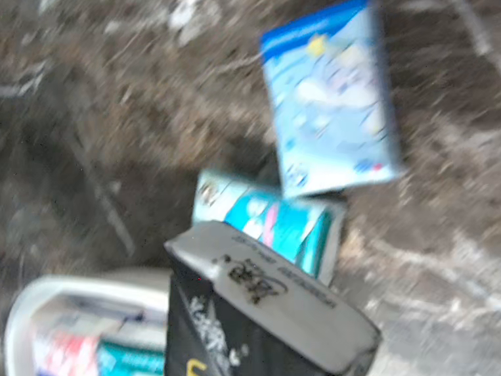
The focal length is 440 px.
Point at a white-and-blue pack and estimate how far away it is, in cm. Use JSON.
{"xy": [325, 53], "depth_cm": 19.1}
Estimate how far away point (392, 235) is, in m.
0.216
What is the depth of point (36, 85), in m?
0.313
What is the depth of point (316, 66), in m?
0.193
